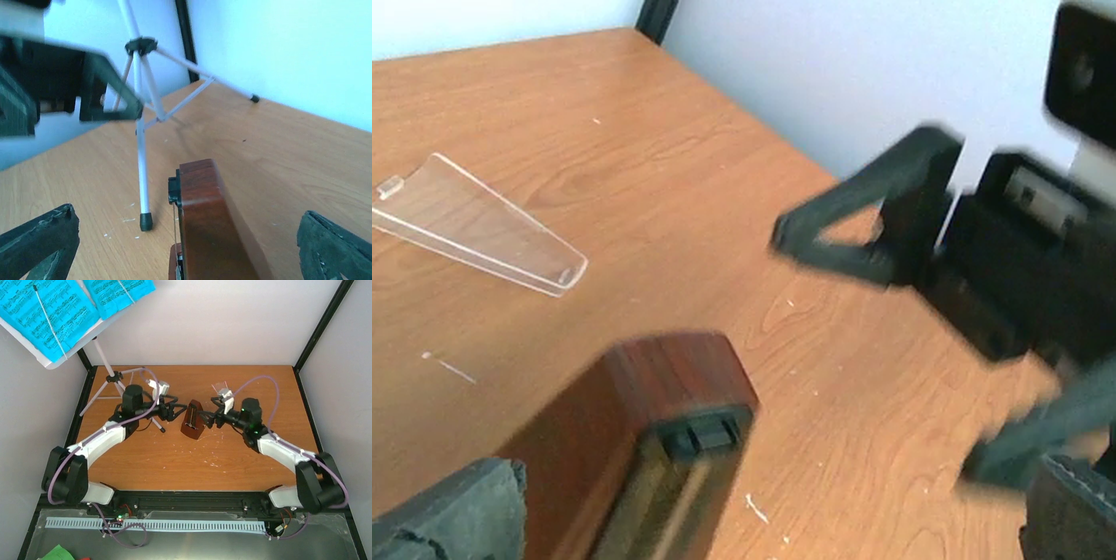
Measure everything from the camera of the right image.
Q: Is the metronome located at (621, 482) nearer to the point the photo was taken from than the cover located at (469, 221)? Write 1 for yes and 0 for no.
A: 1
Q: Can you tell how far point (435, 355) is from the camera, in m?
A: 0.355 m or so.
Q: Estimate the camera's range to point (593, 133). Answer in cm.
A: 57.3 cm or so.
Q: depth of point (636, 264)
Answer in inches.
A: Close to 18.8 in.
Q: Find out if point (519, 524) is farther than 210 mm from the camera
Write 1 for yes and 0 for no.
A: 0
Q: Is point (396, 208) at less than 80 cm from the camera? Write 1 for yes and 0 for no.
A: 1
